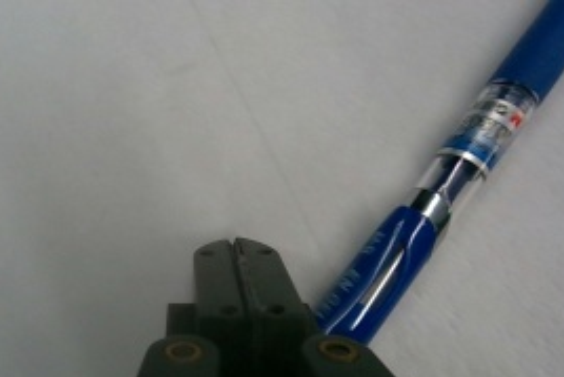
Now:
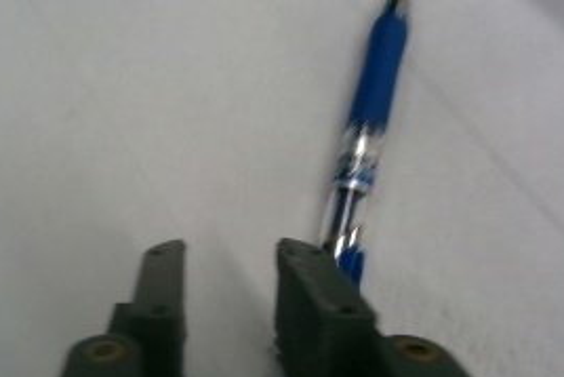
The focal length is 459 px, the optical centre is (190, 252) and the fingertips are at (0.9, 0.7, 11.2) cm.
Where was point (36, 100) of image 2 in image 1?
[141, 45]
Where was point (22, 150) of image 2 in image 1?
[115, 109]
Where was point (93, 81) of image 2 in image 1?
[218, 28]
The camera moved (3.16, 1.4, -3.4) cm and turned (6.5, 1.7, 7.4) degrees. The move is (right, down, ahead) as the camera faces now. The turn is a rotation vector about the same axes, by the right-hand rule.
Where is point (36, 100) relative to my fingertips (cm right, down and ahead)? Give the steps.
Same point in image 1: (141, 45)
Lens distortion: small
Without the rotation = (141, 45) rotated by (-6.5, -1.7, -7.4) degrees = (108, 112)
Parallax in x = 108 − 36 = 72 px
Pixels from centre = 108 − 190 = -82 px
Depth = (focal length × move right − pixels from centre × move ahead) / parallax = (459 × 3.16 − (-82) × (-3.4)) / 72 = (1450.44 − 278.8) / 72 = 1171.64 / 72 = 16.3 cm
Right of the camera = (x − centre x) × depth / focal length = (36 − 190) × 16.3 / 459 = -5.5 cm
Down from the camera = (y − centre y) × depth / focal length = (100 − 252) × 16.3 / 459 = -5.4 cm
From the fingertips = (right, down, depth) − fingertips = (-5.5, -5.4, 16.3) − (0.9, 0.7, 11.2) = (-6.4, -6.1, 5.1) cm
Between the fingers? no
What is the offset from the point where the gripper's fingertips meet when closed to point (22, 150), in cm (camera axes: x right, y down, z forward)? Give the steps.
Same point in image 1: (115, 109)
Lens distortion: small
Without the rotation = (115, 109) rotated by (-6.5, -1.7, -7.4) degrees = (89, 175)
Parallax in x = 89 − 22 = 67 px
Pixels from centre = 89 − 190 = -101 px
Depth = (focal length × move right − pixels from centre × move ahead) / parallax = (459 × 3.16 − (-101) × (-3.4)) / 67 = (1450.44 − 343.4) / 67 = 1107.04 / 67 = 16.5 cm
Right of the camera = (x − centre x) × depth / focal length = (22 − 190) × 16.5 / 459 = -6.0 cm
Down from the camera = (y − centre y) × depth / focal length = (150 − 252) × 16.5 / 459 = -3.7 cm
From the fingertips = (right, down, depth) − fingertips = (-6.0, -3.7, 16.5) − (0.9, 0.7, 11.2) = (-6.9, -4.4, 5.3) cm
Between the fingers? no
